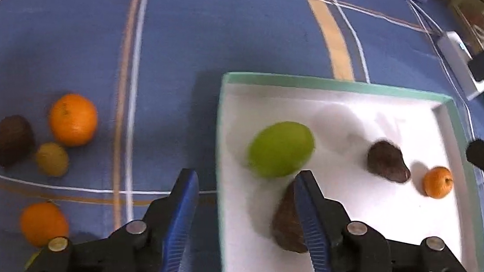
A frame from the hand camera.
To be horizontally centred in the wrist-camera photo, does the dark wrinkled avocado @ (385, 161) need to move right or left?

left

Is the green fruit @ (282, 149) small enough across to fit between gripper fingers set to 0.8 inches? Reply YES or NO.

NO

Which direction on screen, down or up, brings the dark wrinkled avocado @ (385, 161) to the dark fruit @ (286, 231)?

down

